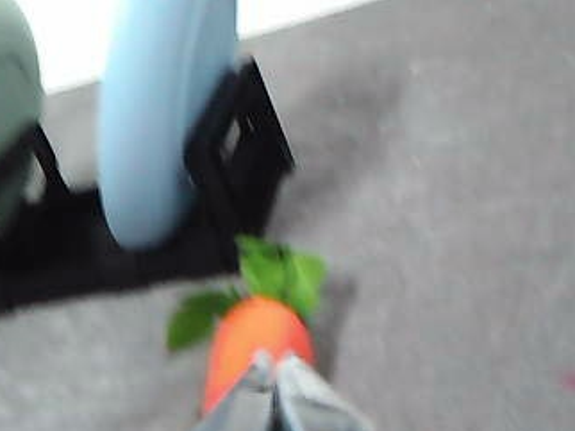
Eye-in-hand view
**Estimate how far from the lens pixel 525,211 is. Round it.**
41 centimeters

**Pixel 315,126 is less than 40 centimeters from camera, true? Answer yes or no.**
No

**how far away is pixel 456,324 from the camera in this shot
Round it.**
35 centimeters

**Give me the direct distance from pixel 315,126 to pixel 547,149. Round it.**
18 centimeters

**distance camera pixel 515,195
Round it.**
42 centimeters

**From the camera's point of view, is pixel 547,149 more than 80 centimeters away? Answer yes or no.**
No

